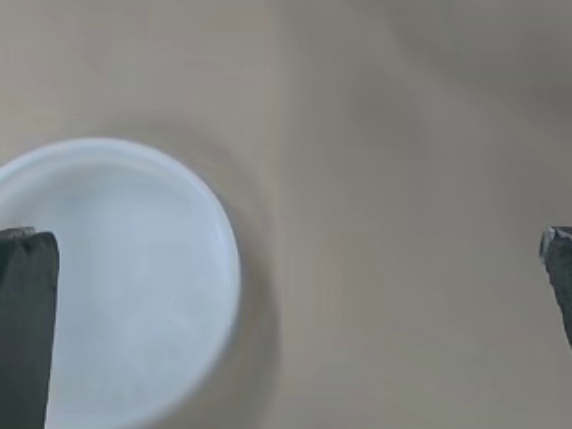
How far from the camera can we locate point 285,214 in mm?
174

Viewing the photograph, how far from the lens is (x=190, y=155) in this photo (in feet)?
0.58

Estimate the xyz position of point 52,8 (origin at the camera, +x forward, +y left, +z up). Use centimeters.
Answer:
(19.2, 6.3, 5.6)

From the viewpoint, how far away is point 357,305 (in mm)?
165

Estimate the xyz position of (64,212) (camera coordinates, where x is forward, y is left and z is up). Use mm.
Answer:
(169, 52, 0)

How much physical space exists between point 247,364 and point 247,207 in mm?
37

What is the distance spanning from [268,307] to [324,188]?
3.2 centimetres

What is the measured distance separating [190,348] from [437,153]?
0.08m

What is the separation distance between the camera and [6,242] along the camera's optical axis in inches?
3.21

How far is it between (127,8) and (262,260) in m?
0.08

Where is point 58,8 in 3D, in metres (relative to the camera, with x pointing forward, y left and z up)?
(0.192, 0.062, 0.056)

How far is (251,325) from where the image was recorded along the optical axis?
0.16 m

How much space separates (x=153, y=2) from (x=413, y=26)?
0.231 feet

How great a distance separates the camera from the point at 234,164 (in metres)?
0.18

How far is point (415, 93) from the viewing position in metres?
0.19

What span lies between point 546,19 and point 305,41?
0.215 feet

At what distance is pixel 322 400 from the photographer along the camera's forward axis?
0.511 ft

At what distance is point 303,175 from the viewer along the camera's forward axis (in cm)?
17.8
